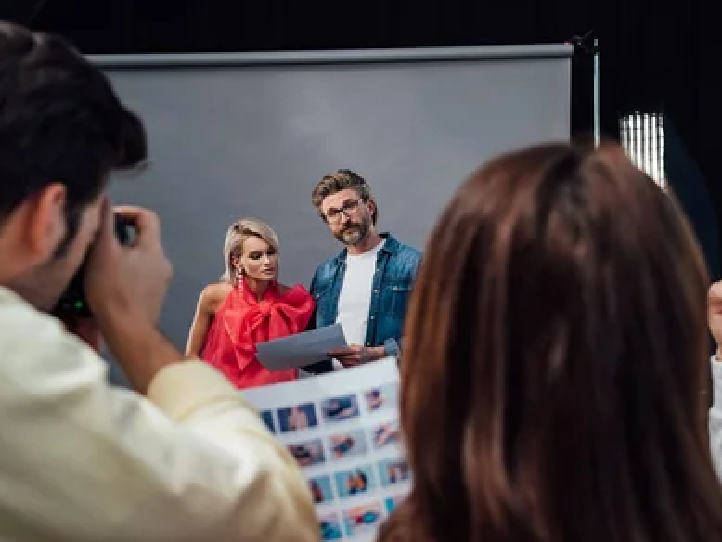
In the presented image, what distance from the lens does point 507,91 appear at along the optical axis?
4.46 m

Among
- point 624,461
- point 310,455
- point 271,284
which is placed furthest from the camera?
point 271,284

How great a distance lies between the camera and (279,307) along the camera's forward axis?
419 centimetres

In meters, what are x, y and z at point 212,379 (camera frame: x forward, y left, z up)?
(0.81, 0.11, -0.08)

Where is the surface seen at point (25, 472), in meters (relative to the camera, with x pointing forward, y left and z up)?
(0.65, 0.20, -0.12)

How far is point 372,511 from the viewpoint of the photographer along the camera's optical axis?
973 mm

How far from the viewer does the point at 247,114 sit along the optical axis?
4.53 metres

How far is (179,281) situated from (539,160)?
3980mm

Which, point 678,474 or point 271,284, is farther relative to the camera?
point 271,284

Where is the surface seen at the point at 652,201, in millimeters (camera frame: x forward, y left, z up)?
(648, -174, 41)

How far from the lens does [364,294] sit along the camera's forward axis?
13.4 ft

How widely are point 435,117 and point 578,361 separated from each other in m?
3.92

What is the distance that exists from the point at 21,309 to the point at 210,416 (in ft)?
0.52

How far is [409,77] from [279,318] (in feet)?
3.78

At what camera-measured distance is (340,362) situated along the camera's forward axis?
396 centimetres

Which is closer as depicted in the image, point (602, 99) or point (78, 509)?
point (78, 509)

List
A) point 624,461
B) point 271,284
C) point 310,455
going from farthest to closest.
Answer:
point 271,284, point 310,455, point 624,461

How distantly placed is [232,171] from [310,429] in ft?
11.9

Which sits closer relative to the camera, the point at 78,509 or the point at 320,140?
the point at 78,509

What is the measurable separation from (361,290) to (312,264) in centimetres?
51

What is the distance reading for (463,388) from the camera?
66 cm

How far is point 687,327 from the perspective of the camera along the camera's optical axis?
0.66 metres

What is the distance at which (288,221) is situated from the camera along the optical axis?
456 centimetres
